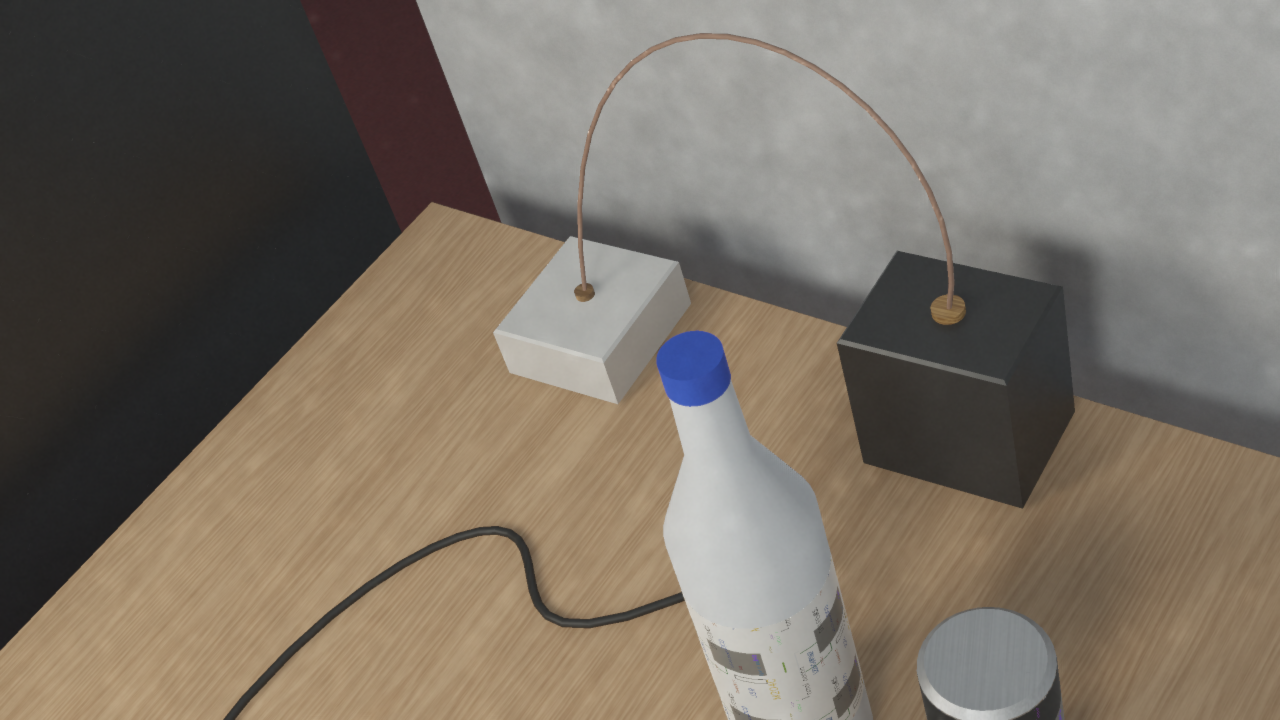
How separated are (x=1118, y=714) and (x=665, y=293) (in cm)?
42.4

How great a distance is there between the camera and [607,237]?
142.7cm

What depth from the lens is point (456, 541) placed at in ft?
3.78

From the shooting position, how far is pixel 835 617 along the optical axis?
89.8 centimetres

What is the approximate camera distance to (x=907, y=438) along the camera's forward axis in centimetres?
107.5

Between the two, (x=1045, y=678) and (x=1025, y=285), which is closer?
(x=1045, y=678)

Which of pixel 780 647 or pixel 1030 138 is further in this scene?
pixel 1030 138

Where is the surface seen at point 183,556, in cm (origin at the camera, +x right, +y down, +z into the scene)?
(-30.4, 13.1, 120.3)

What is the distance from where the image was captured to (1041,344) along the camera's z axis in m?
1.02

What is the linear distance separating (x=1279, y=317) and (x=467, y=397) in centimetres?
53.0

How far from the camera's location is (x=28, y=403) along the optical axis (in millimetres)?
1234

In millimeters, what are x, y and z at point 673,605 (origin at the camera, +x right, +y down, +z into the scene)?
(20, 147, 1079)

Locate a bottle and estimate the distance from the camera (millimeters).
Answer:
[753,556], 837 millimeters

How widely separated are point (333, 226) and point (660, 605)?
0.50 m

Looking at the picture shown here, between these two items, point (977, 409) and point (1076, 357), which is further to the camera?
point (1076, 357)

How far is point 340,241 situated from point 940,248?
0.50 metres

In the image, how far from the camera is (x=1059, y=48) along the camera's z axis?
102.0 centimetres

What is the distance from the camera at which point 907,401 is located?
1.05m
